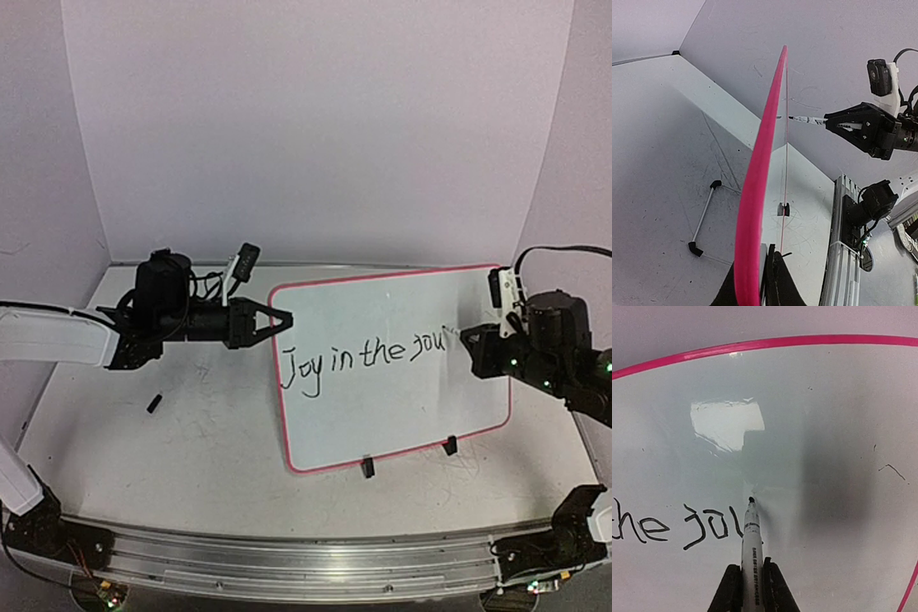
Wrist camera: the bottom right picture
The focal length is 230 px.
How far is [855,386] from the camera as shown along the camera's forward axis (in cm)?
12.9

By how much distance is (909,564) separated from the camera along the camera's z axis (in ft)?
0.544

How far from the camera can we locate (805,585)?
0.176 metres

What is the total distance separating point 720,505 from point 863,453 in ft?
0.337

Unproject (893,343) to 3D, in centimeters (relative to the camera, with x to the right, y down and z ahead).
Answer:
(8.0, -7.1, 11.8)

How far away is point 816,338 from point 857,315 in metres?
0.435

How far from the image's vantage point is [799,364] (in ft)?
0.417

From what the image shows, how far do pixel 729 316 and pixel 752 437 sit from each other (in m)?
0.510

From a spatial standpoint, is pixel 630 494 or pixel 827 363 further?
pixel 630 494

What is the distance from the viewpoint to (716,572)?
0.587ft

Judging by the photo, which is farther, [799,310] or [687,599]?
[799,310]

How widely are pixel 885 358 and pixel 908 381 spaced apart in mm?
21

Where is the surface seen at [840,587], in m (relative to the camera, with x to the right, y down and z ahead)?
(0.067, 0.111, 0.176)

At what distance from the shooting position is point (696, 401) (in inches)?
5.43

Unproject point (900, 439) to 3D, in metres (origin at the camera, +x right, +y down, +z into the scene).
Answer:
(0.089, -0.013, 0.136)

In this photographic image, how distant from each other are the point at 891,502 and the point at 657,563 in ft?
0.660

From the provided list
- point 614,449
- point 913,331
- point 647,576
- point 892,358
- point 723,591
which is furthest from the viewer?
point 913,331

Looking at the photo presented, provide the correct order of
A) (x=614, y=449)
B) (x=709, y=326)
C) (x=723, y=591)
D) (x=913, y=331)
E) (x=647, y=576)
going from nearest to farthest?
(x=723, y=591)
(x=614, y=449)
(x=647, y=576)
(x=913, y=331)
(x=709, y=326)

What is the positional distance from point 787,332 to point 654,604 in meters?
0.593

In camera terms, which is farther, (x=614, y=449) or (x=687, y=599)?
(x=687, y=599)

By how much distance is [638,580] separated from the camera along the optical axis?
0.194 meters

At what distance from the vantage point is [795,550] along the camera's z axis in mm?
166

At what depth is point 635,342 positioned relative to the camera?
24.81 inches
